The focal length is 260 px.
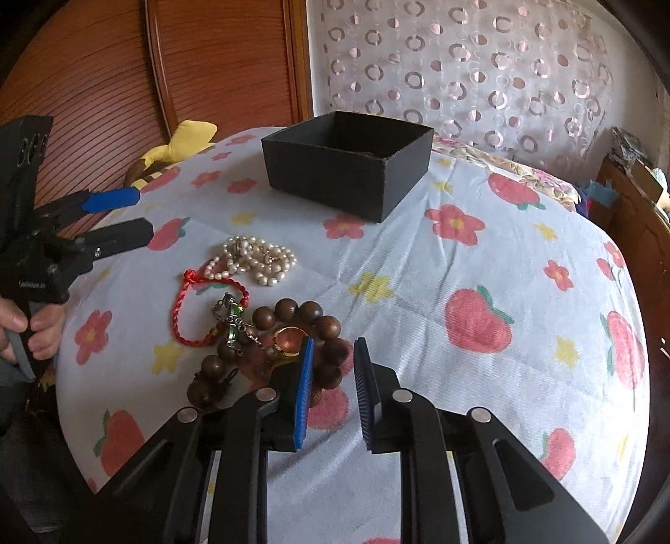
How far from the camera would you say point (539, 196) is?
243 mm

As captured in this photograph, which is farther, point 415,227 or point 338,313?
point 415,227

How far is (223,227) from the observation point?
0.703 ft

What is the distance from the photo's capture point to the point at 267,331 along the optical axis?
0.14 metres

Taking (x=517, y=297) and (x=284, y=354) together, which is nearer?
(x=284, y=354)

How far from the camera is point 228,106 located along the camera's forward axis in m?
0.80

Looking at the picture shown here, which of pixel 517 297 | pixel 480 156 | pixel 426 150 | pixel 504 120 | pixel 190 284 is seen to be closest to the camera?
pixel 517 297

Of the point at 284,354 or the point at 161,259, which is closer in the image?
the point at 284,354

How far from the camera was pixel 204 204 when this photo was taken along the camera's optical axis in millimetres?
246

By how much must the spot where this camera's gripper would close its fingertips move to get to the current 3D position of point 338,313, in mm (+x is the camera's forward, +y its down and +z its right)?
(22, -18, 2)

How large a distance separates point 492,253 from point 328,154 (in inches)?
5.95

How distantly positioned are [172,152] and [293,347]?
27.87 inches

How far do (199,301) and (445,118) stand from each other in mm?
2076

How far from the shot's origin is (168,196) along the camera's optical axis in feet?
0.90

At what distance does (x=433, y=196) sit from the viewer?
23.1 cm

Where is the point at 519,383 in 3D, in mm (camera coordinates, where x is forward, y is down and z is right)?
(111, 58, 106)

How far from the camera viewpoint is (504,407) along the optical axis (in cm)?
10.4

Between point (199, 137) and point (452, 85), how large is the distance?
175.4cm

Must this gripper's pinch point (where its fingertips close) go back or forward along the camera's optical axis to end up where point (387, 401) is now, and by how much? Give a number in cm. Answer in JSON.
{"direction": "back", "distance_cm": 5.4}

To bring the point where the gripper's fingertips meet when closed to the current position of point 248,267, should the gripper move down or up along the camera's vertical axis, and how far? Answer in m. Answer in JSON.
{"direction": "up", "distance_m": 0.047}

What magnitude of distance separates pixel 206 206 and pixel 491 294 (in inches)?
10.73

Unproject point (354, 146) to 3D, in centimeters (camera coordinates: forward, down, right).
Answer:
(28.2, -16.6, 2.5)

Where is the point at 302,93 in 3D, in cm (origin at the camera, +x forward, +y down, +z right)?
(108.3, -99.3, -16.7)

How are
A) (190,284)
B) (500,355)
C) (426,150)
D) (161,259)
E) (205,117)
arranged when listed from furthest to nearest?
(205,117), (426,150), (161,259), (190,284), (500,355)

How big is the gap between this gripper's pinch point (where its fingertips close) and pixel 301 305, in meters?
0.03

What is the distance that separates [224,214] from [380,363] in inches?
7.71

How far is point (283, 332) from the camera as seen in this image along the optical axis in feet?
0.45
